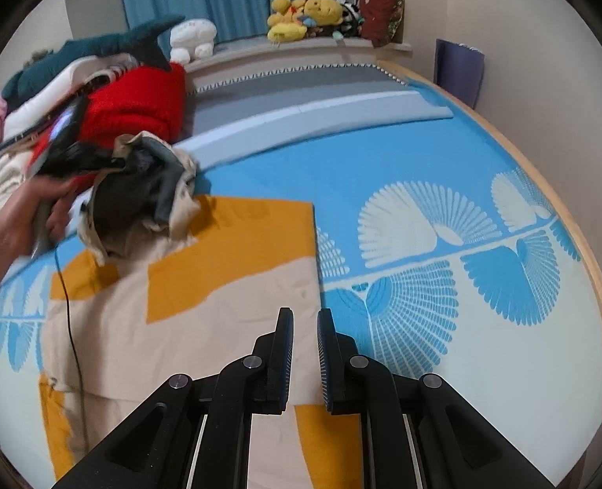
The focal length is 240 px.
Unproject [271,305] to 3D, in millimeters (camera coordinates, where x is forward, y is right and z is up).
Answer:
(287, -36, -73)

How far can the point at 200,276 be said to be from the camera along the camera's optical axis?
0.305 m

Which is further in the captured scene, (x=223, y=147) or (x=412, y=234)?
(x=223, y=147)

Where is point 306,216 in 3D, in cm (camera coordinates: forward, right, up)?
(36.0, 0.9, 4.2)

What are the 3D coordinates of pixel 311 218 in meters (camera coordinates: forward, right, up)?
(0.358, 0.016, 0.039)

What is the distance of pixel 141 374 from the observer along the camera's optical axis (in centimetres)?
23.8

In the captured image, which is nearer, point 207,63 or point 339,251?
point 339,251

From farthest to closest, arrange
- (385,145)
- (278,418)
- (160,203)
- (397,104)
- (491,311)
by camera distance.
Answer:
1. (397,104)
2. (385,145)
3. (160,203)
4. (491,311)
5. (278,418)

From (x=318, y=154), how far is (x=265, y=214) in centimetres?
18.8

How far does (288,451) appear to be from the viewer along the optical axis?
0.186 m

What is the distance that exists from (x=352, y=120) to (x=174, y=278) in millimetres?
500

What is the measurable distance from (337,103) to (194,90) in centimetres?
66.8

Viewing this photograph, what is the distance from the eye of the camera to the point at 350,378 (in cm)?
7.2

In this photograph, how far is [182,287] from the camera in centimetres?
29.7

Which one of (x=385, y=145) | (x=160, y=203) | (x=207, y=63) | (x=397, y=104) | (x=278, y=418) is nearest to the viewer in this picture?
(x=278, y=418)

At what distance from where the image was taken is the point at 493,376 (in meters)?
0.201

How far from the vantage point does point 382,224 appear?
1.148 ft

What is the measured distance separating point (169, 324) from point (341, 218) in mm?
292

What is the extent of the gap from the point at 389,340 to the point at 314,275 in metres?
0.123

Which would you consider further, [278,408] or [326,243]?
[326,243]

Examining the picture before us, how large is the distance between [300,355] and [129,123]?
0.609 meters

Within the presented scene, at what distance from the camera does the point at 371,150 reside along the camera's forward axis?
463 mm

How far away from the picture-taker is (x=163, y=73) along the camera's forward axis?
20.50 inches
